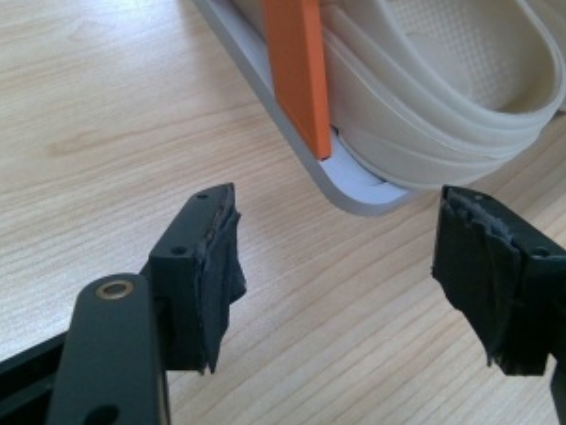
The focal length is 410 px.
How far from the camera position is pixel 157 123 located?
18.5cm

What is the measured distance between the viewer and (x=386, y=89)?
152mm

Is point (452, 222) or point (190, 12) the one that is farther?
point (190, 12)

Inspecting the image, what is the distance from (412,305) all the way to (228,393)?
0.272 ft

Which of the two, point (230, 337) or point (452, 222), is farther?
point (230, 337)

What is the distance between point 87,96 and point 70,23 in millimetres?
45

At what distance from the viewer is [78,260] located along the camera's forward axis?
0.154 meters

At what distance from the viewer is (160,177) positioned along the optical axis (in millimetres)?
174

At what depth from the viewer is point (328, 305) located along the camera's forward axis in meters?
0.165

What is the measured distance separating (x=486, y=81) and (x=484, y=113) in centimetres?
4.6

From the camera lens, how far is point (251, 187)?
180mm

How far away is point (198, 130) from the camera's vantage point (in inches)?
7.37

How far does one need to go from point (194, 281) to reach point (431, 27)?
0.171 metres

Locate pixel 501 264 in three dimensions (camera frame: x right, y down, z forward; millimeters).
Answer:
(42, 10, 77)

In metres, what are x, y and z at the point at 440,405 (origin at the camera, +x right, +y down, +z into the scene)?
(0.062, 0.075, 0.157)

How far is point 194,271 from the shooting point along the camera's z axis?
0.074 meters

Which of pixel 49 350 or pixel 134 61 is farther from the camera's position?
pixel 134 61

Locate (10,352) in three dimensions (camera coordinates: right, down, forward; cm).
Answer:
(-9.0, 4.7, 13.8)

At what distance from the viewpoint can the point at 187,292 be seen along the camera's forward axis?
0.244ft

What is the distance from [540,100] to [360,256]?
3.71 inches

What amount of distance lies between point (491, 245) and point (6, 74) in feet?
0.663

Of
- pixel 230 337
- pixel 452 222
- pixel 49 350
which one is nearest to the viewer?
pixel 49 350

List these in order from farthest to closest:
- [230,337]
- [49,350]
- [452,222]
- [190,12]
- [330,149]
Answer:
[190,12]
[330,149]
[230,337]
[452,222]
[49,350]
